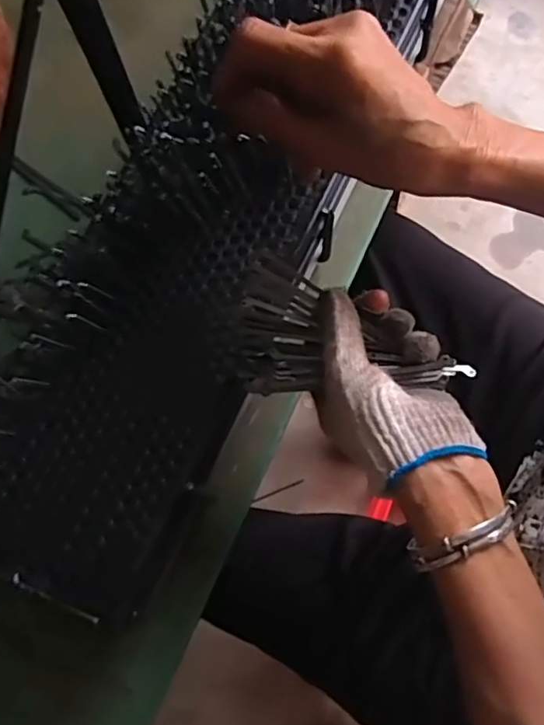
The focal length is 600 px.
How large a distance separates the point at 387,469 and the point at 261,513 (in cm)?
30.1

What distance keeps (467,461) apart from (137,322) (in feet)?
0.769

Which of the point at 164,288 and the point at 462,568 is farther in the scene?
the point at 164,288

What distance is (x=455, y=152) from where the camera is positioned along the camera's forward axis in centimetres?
30.5

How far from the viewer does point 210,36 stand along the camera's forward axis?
41.7 centimetres

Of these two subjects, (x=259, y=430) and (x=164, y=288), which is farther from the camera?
(x=259, y=430)

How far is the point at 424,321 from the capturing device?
54.6 cm

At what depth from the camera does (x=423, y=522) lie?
29.8cm

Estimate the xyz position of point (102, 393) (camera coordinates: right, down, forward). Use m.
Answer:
(-0.107, 0.021, 0.403)

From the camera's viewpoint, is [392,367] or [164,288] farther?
[164,288]

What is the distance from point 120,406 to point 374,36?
0.259 m

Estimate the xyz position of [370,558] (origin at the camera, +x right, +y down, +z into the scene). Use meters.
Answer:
(0.084, 0.166, 0.491)

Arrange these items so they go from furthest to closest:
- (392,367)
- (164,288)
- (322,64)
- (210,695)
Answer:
(210,695) → (164,288) → (392,367) → (322,64)

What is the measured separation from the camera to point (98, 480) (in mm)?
389

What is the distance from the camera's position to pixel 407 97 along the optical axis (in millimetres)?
293

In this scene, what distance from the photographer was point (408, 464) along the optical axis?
0.297 metres

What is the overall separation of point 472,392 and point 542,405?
6.1cm

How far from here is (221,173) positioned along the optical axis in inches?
16.38

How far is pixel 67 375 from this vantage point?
412mm

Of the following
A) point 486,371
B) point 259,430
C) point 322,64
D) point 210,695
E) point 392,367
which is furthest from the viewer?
point 210,695

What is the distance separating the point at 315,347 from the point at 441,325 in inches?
8.46

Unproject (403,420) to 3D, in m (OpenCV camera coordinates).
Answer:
(0.071, 0.031, 0.309)
